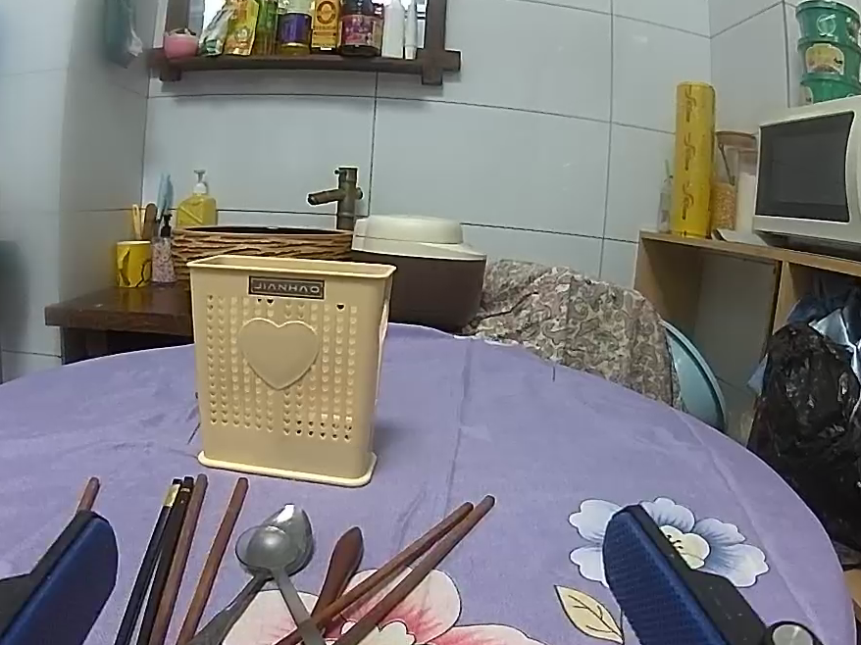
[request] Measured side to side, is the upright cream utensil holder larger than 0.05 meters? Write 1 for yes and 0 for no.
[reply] 1
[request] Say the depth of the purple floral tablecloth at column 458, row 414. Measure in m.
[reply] Looks like 0.581 meters.
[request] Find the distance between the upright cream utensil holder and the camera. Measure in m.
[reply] Its depth is about 0.416 meters.
